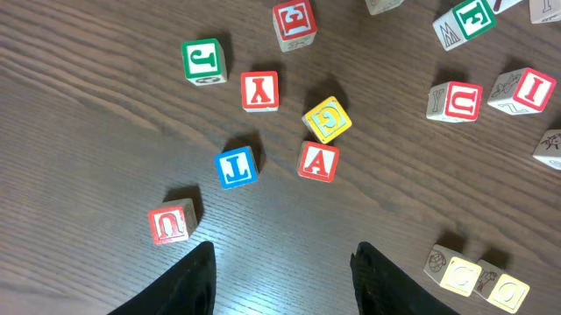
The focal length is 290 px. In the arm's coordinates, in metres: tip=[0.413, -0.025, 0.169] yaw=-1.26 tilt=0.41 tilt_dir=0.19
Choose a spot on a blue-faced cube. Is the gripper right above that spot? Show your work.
Blue-faced cube: at (234, 162)
Where the gripper would land: (271, 184)
Offset right in the image: about -0.032 m
Offset up in the image: about 0.022 m
Image right, in the arm's axes = (cos(yaw), sin(yaw)) = (cos(-1.26), sin(-1.26)) = (0.306, -0.952)
Image up, in the arm's axes = (-sin(yaw), cos(yaw)) = (0.952, 0.306)
Move = offset right * image right + offset up * image up = -0.032 * (0.306, -0.952) + 0.022 * (0.952, 0.306) = (0.011, 0.037) m
Goal = tip + move = (0.413, -0.025) + (0.011, 0.037) = (0.424, 0.012) m
Distance to move = sqrt(0.011^2 + 0.037^2) = 0.039 m
Lined up (within 0.02 m)? 0.039 >= 0.02, so no
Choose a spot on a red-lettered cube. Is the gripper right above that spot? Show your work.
Red-lettered cube: at (259, 82)
Where the gripper would land: (271, 184)
Offset right in the image: about -0.010 m
Offset up in the image: about 0.088 m
Image right, in the arm's axes = (cos(yaw), sin(yaw)) = (cos(-1.26), sin(-1.26)) = (0.306, -0.952)
Image up, in the arm's axes = (-sin(yaw), cos(yaw)) = (0.952, 0.306)
Move = offset right * image right + offset up * image up = -0.010 * (0.306, -0.952) + 0.088 * (0.952, 0.306) = (0.081, 0.036) m
Goal = tip + move = (0.413, -0.025) + (0.081, 0.036) = (0.494, 0.011) m
Distance to move = sqrt(0.081^2 + 0.036^2) = 0.089 m
Lined up (within 0.02 m)? 0.089 >= 0.02, so no
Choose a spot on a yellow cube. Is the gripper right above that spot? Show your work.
Yellow cube: at (326, 119)
Where the gripper would land: (271, 184)
Offset right in the image: about 0.045 m
Offset up in the image: about 0.059 m
Image right, in the arm's axes = (cos(yaw), sin(yaw)) = (cos(-1.26), sin(-1.26)) = (0.306, -0.952)
Image up, in the arm's axes = (-sin(yaw), cos(yaw)) = (0.952, 0.306)
Move = offset right * image right + offset up * image up = 0.045 * (0.306, -0.952) + 0.059 * (0.952, 0.306) = (0.070, -0.025) m
Goal = tip + move = (0.413, -0.025) + (0.070, -0.025) = (0.483, -0.050) m
Distance to move = sqrt(0.070^2 + (-0.025)^2) = 0.074 m
Lined up (within 0.02 m)? 0.074 >= 0.02, so no
